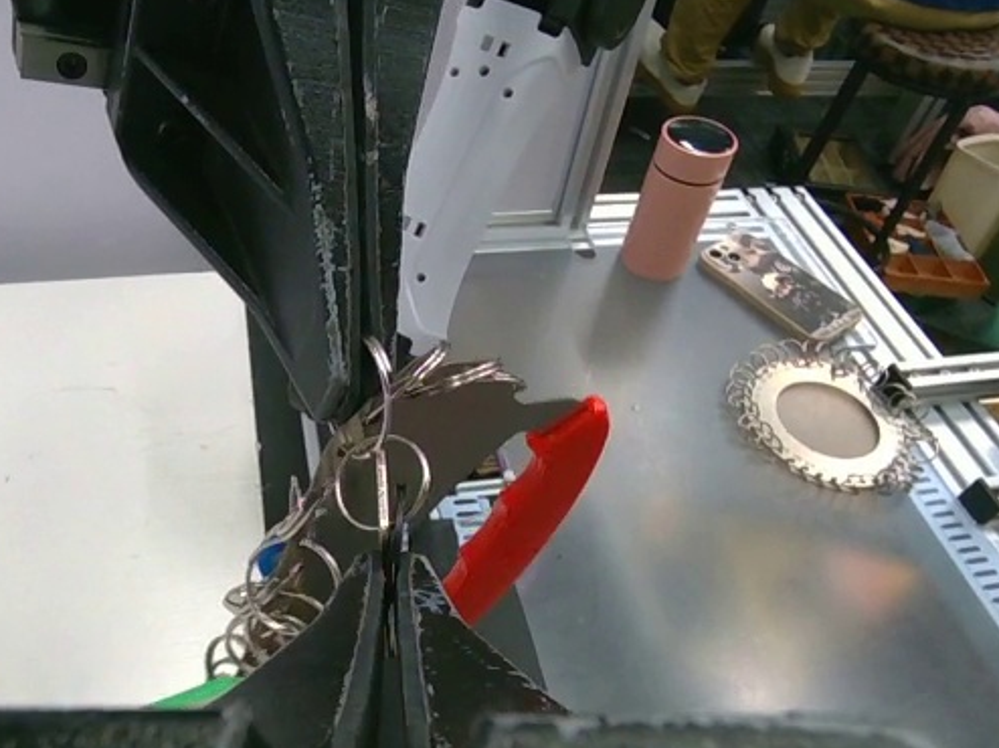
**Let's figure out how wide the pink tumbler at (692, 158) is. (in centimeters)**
About 6.0 centimeters

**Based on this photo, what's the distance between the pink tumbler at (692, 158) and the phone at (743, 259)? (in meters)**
About 0.149 meters

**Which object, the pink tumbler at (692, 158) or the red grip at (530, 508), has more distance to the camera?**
The pink tumbler

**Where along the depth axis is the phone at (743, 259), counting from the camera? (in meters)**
About 0.769 meters

